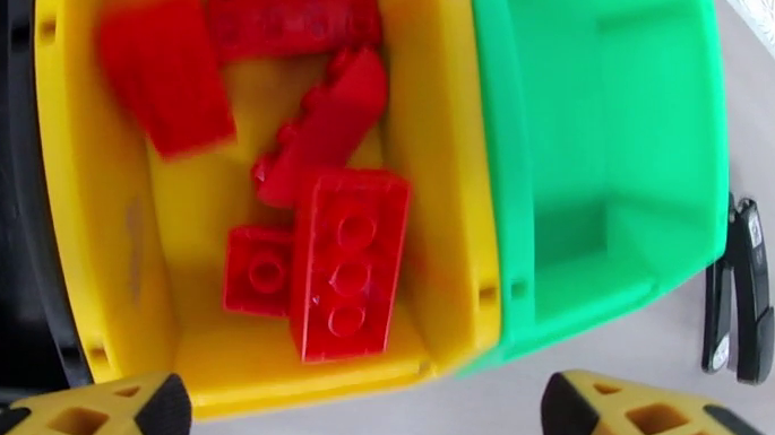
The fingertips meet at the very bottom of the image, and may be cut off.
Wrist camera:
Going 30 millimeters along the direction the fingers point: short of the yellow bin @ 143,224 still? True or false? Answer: True
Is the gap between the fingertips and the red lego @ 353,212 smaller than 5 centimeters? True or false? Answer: False
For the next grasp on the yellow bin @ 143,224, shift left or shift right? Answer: Left
